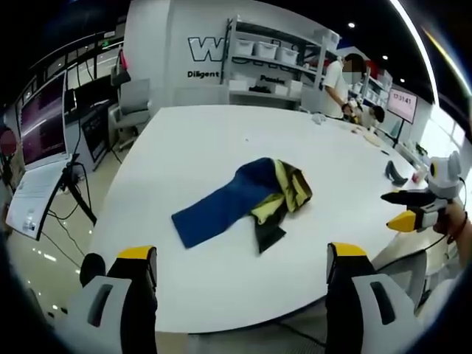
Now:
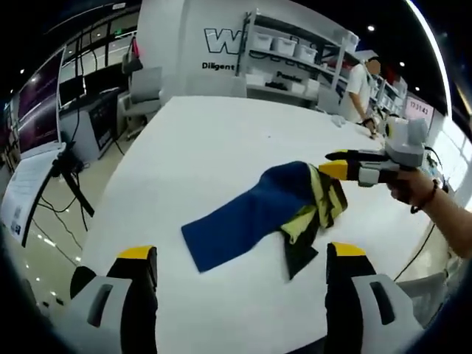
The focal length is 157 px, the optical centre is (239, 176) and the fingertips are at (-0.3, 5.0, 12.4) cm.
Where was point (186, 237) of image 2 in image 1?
[176, 222]
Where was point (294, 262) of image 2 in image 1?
[263, 239]
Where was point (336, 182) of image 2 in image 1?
[298, 172]
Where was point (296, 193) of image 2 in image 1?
[264, 184]
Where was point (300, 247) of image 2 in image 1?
[268, 227]
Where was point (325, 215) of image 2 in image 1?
[292, 202]
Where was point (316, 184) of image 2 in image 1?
[281, 176]
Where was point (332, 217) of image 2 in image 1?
[298, 203]
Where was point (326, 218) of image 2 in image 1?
[293, 204]
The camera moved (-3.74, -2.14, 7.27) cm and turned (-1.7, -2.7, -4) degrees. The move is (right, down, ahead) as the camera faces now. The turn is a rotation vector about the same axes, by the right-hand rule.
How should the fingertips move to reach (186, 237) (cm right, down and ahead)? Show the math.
In image 1: (176, 222)
Lens distortion: small
With the camera's turn undone = (176, 222) rotated by (1.7, 2.7, 4) degrees = (182, 212)
Disparity in y = 212 − 237 = -25 px
Pixels from centre = 212 − 176 = 36 px
Depth = (focal length × move down − pixels from centre × move ahead) / disparity = (157 × (-2.14) − 36 × 7.27) / (-25) = (-335.98 − 261.72) / (-25) = -597.7 / (-25) = 23.9 cm
Right of the camera ≈ -8.8 cm
Down from the camera ≈ 10.1 cm
Offset = (right, down, depth) − fingertips = (-8.8, 10.1, 23.9) − (-0.3, 5.0, 12.4) = (-8.5, 5.1, 11.5) cm
Is that point where the fingertips would close? no
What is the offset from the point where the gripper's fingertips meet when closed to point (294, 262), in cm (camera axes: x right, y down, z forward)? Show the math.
In image 1: (263, 239)
Lens distortion: too large to triangulate
Depth by eye ≈ 21.4 cm
Right of the camera ≈ 8.9 cm
Down from the camera ≈ 13.9 cm
Offset = (right, down, depth) − fingertips = (8.9, 13.9, 21.4) − (-0.3, 5.0, 12.4) = (9.2, 8.9, 9.0) cm
Is that point where the fingertips would close? no
